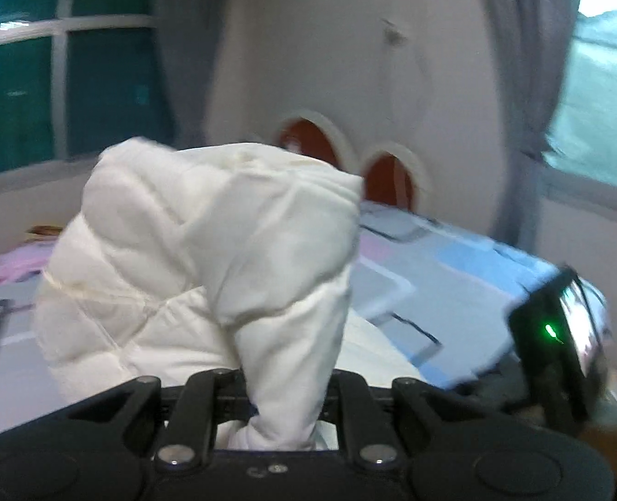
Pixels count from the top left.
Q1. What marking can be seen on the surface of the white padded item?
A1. It has stitched lines that cross each other, giving it a quilted look.

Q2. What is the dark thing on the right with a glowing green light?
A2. It looks like a black electronic device with a screen.

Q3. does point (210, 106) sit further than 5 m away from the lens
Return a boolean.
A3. False

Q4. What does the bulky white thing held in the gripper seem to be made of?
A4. Soft padded fabric

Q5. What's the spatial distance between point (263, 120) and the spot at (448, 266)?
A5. 1.69 m.

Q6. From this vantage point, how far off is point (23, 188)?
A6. 1.39 m.

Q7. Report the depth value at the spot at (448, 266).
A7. 0.70 m.

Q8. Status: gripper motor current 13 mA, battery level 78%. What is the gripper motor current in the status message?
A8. The gripper motor current is 13 mA.

